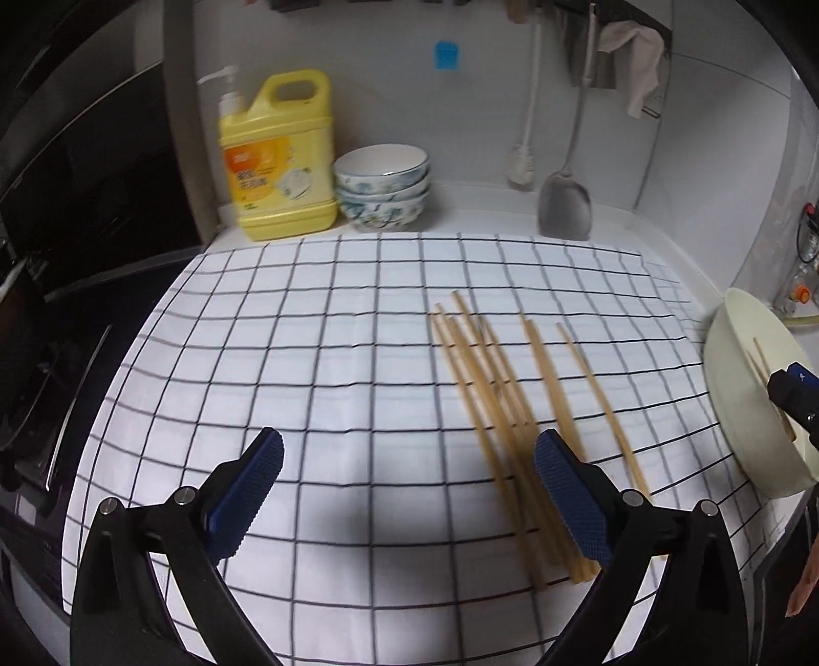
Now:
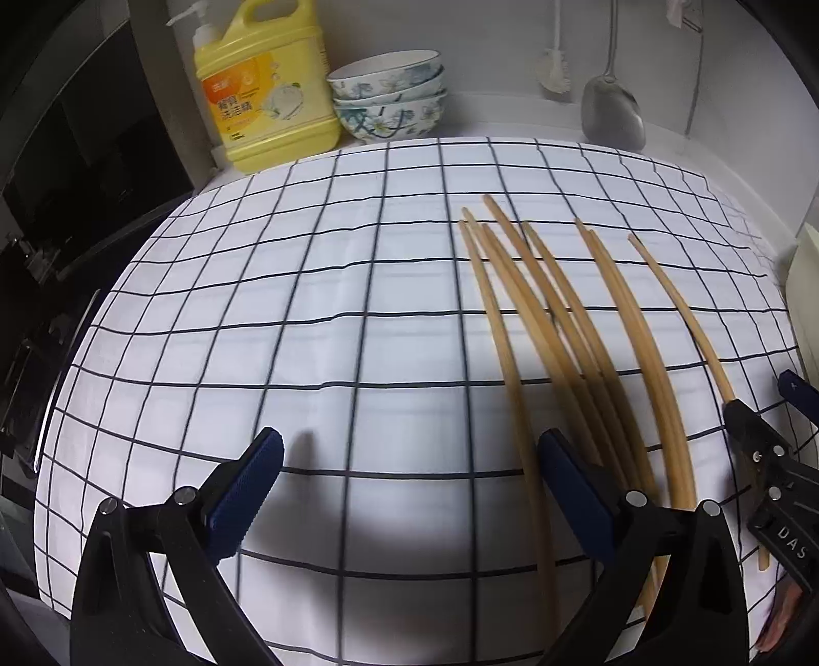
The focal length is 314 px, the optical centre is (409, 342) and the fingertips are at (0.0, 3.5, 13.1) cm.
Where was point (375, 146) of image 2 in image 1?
[369, 235]
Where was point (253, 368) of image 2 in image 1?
[294, 417]
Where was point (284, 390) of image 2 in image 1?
[319, 434]
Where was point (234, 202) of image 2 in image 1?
[249, 270]
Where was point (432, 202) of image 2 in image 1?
[414, 295]
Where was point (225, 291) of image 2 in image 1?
[257, 354]
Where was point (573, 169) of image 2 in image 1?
[524, 263]
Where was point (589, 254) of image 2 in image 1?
[527, 340]
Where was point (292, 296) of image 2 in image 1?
[315, 367]
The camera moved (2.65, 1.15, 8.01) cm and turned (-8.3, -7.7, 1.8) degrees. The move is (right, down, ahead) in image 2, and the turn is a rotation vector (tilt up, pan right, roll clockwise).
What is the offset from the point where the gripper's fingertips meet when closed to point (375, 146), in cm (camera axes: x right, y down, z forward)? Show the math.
Same point in image 1: (369, 235)
Lens distortion: too large to triangulate
Estimated depth ≈ 25.7 cm
Right of the camera ≈ -3.2 cm
Down from the camera ≈ -18.7 cm
Offset = (right, down, depth) - fingertips = (-3.2, -18.7, 25.7) - (0.0, 3.5, 13.1) = (-3.2, -22.2, 12.6) cm
Between the fingers? no
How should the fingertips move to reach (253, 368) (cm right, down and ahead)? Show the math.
Same point in image 1: (294, 417)
Lens distortion: small
Without the rotation = (294, 417) rotated by (8.3, 7.7, -1.8) degrees = (344, 371)
Parallax in x = 344 - 253 = 91 px
Pixels from centre = 344 - 409 = -65 px
Depth = (focal length · move right - pixels from centre · move ahead) / parallax = (314 · 2.65 - (-65) · 8.01) / 91 = (832.1 - (-520.65)) / 91 = 1352.75 / 91 = 14.9 cm
Right of the camera ≈ -8.2 cm
Down from the camera ≈ 1.3 cm
Offset = (right, down, depth) - fingertips = (-8.2, 1.3, 14.9) - (0.0, 3.5, 13.1) = (-8.2, -2.2, 1.8) cm
Between the fingers? no
